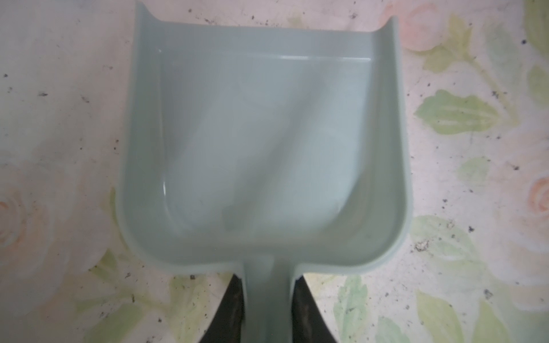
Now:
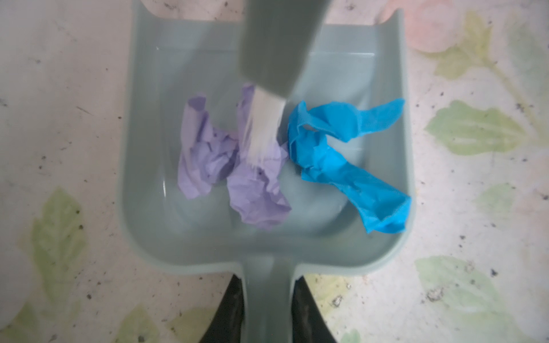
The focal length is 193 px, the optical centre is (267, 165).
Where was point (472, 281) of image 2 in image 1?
[452, 236]
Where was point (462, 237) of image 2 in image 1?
[445, 201]
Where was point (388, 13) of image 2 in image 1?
[384, 20]
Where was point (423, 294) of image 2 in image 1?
[411, 246]
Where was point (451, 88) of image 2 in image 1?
[436, 80]
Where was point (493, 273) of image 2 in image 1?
[470, 230]
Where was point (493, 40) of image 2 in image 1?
[473, 39]
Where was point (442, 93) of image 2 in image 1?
[429, 84]
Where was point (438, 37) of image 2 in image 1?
[426, 38]
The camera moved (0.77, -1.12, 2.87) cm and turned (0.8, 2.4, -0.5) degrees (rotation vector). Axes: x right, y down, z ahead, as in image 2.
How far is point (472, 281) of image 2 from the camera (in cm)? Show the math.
Same point in image 1: (452, 236)
Lens distortion: small, but non-square pixels can throw off triangulation
Depth ~ 10.1 cm
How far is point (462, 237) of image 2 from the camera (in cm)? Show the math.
Same point in image 1: (445, 201)
Lens distortion: small
Without the rotation = (445, 201) rotated by (-0.8, -2.4, 0.5) degrees = (431, 204)
Disparity in y = 204 - 237 = -33 px
Pixels from centre = 204 - 165 = 39 px
Depth = (focal length * move down - pixels from centre * move ahead) / disparity = (193 * (-1.12) - 39 * 2.87) / (-33) = (-216.16 - 111.93) / (-33) = -328.09 / (-33) = 9.9 cm
